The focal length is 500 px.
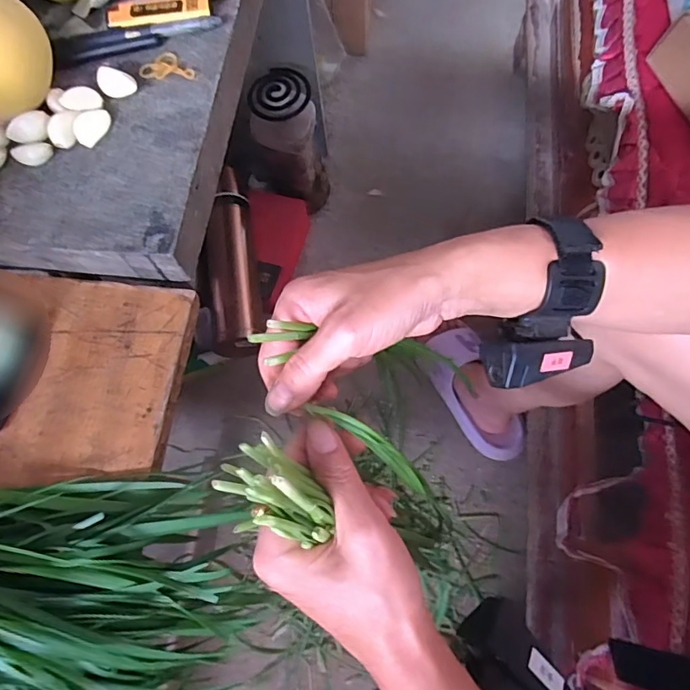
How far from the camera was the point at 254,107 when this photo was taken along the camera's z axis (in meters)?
0.751

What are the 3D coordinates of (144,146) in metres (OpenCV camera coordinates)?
(-0.140, -0.139, 0.348)

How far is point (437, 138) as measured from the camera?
105.7 centimetres

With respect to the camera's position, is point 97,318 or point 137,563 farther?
point 97,318

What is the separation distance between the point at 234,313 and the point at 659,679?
659 millimetres

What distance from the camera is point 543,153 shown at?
0.845m

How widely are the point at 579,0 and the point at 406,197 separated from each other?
1.360ft

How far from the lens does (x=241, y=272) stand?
2.693 feet

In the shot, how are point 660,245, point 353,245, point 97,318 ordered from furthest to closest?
1. point 353,245
2. point 97,318
3. point 660,245

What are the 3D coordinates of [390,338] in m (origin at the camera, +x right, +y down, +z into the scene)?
(0.025, -0.003, 0.265)

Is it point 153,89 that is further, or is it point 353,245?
point 353,245

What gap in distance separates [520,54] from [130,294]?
1.122 meters

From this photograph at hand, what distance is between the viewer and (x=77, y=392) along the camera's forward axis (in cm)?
31.6

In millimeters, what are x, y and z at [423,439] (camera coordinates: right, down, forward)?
(133, 160, 836)

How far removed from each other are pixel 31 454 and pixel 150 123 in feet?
0.775

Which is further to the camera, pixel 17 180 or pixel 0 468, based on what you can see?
pixel 17 180

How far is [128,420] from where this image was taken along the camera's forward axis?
12.21 inches

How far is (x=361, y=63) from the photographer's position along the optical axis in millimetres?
1122

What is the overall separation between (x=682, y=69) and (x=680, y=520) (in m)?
0.494

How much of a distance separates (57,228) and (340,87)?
929 mm

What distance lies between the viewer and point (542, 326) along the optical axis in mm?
308

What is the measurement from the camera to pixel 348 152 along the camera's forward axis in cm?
104.5

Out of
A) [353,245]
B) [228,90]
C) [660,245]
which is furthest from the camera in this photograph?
[353,245]
